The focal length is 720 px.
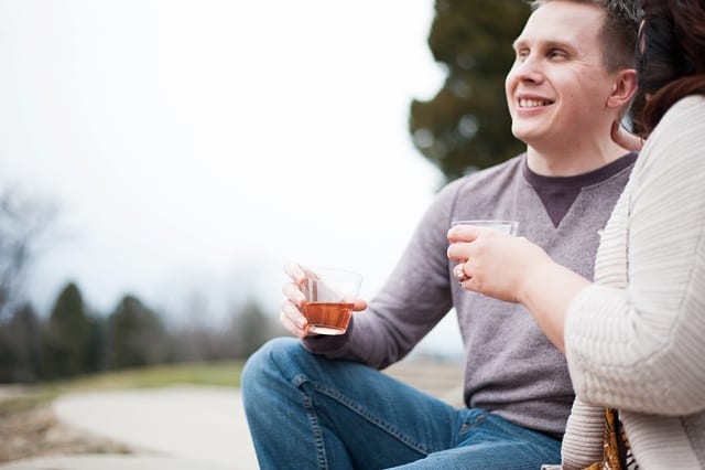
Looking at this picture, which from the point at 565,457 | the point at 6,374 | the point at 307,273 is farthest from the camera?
the point at 6,374

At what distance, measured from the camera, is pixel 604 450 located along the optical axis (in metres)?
1.42

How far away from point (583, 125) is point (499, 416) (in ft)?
2.92

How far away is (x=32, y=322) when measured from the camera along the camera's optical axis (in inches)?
568

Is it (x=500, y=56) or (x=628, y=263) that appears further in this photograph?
(x=500, y=56)

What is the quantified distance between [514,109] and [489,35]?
28.7ft

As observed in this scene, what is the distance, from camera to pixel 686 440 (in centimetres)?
122

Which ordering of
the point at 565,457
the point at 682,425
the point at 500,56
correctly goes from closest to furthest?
the point at 682,425
the point at 565,457
the point at 500,56

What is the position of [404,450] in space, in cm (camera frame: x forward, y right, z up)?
(211, 15, -63)

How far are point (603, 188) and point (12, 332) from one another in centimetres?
1442

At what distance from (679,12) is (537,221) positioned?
0.99m

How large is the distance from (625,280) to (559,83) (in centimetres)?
103

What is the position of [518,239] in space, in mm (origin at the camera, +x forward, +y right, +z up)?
(1389, 319, -10)

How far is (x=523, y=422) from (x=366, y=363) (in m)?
0.52

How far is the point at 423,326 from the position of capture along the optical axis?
8.00ft

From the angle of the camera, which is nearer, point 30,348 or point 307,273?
point 307,273

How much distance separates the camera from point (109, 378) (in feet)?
35.4

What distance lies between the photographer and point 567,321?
121 centimetres

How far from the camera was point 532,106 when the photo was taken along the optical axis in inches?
84.7

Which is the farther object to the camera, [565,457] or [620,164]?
[620,164]

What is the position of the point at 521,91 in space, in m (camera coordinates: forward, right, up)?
(2.17, 0.51, 0.43)

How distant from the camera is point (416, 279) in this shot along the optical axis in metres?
2.39

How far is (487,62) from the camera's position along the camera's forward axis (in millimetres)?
10516
